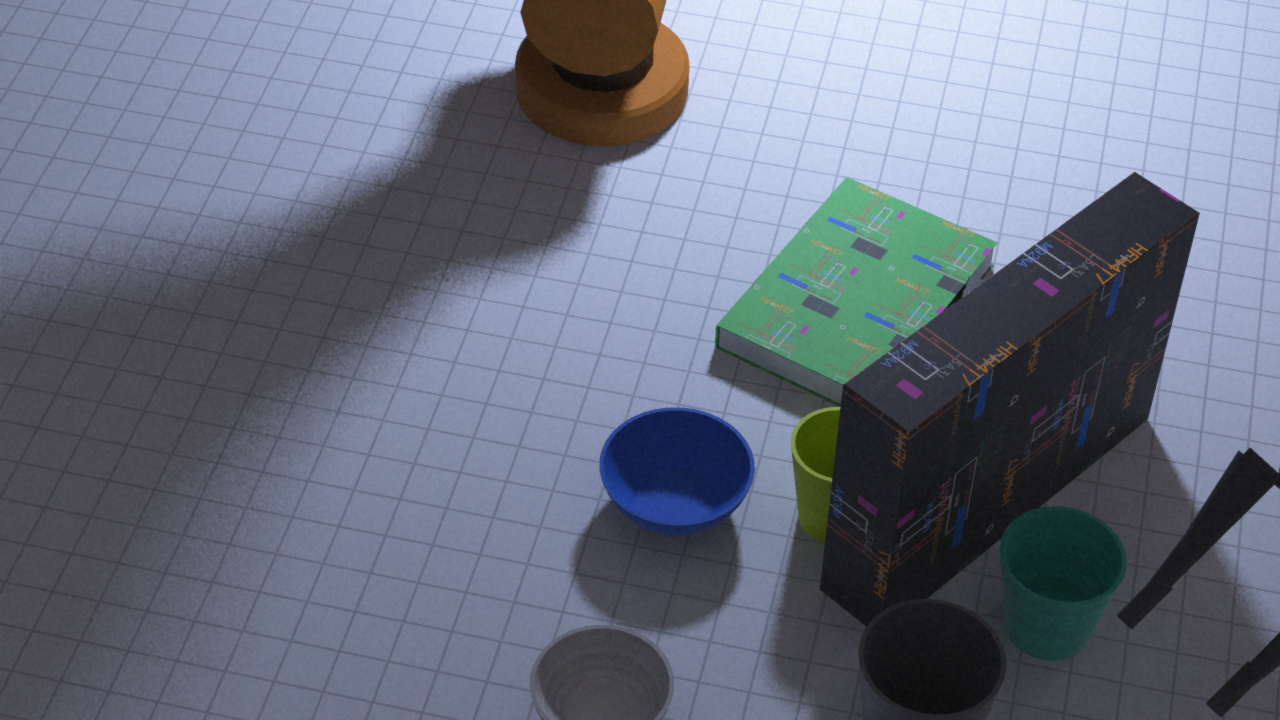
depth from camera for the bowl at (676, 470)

5.7 feet, roughly.

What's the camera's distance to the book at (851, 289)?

About 6.0 feet.

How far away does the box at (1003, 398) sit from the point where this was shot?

About 5.1 feet from the camera.

